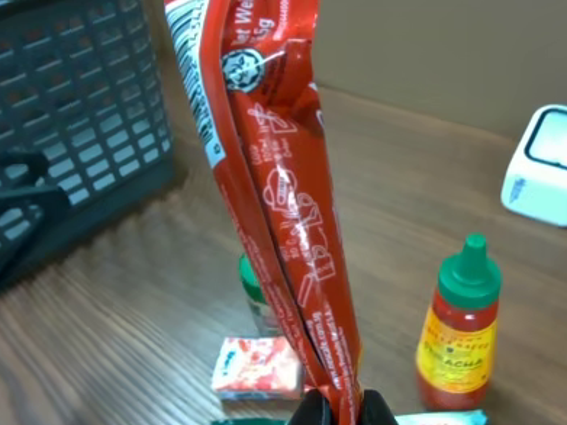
Is this statement false or true: the sauce bottle near (460, 325) is not to the left of the red packet near (241, 21)? -> True
If the robot kept only the right half of the image, would the sauce bottle near (460, 325) still be visible? -> Yes
For an observer way out past the red packet near (241, 21) and the sauce bottle near (460, 325), facing the camera, which would be the background object, the sauce bottle near (460, 325) or the red packet near (241, 21)? -> The red packet
Suppose the red packet near (241, 21) and the sauce bottle near (460, 325) were shifted, keeping their distances from the camera, so it looked straight through both. Which would be at the back, the red packet near (241, 21) or the sauce bottle near (460, 325)? -> The sauce bottle
